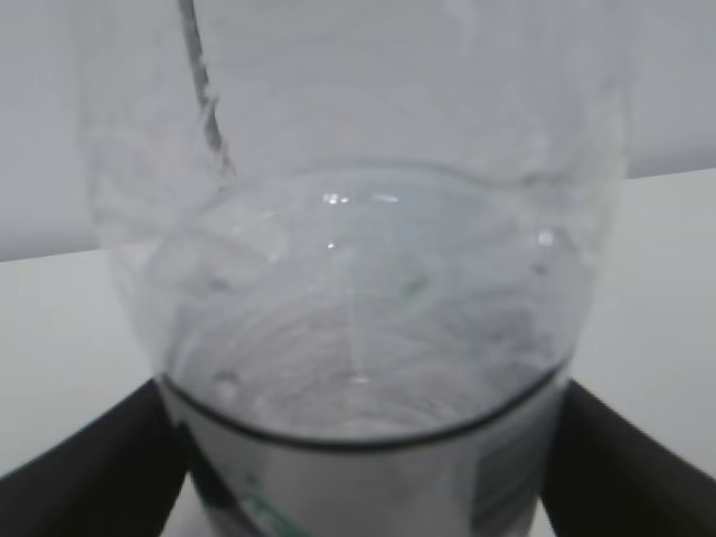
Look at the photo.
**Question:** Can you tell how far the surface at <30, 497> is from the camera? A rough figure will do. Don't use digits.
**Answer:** Seventy-one millimetres.

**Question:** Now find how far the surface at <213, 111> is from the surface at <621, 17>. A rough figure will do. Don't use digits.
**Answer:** Two hundred forty-one millimetres.

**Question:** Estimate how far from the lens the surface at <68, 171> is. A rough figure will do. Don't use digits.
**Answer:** Three hundred twenty millimetres.

